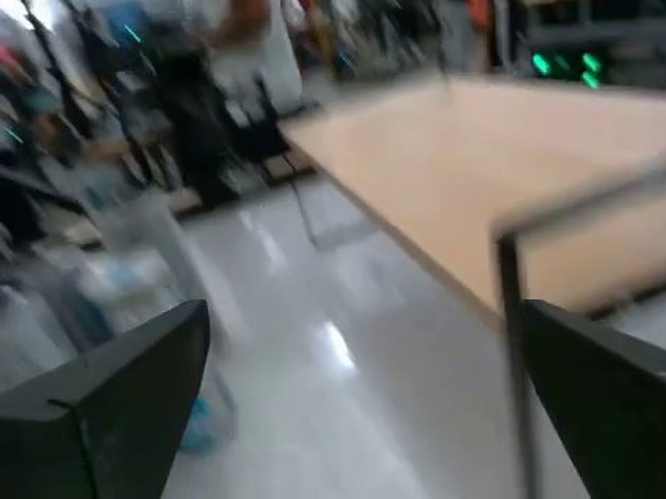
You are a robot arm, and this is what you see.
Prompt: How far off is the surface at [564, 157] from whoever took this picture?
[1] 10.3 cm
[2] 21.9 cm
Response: 2

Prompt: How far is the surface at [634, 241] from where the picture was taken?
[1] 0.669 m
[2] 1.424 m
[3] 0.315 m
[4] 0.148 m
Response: 4

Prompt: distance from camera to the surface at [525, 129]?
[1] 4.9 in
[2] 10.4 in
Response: 2

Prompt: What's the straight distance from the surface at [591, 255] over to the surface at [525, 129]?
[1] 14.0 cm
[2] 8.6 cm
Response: 1

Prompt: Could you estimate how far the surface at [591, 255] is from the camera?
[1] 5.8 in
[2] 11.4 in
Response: 1

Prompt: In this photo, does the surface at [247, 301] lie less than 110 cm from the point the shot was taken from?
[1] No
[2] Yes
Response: 2

